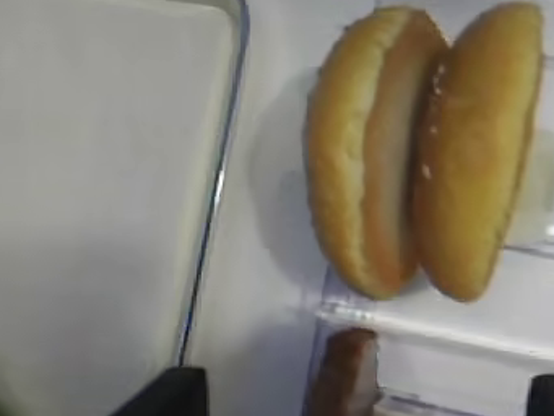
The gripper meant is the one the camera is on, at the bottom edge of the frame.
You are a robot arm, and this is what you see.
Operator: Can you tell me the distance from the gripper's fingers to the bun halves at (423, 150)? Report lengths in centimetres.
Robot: 12.6
